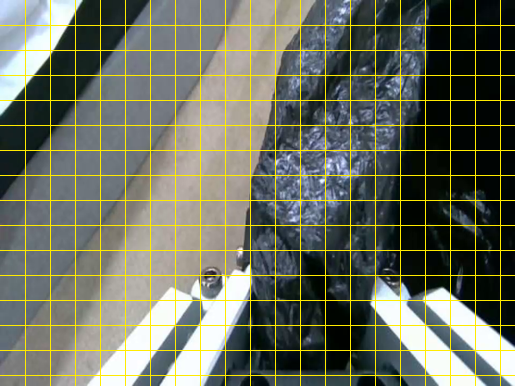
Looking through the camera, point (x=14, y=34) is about 11.4 in away.
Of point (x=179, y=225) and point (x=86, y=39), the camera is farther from point (x=179, y=225).
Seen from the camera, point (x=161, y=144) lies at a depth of 24.4 in.
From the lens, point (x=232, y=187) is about 21.4 in away.
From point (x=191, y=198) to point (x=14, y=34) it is 12.6 in.
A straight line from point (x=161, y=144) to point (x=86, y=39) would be 9.1 in long.
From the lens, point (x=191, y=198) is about 21.6 in away.
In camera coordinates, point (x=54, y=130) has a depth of 16.3 in.
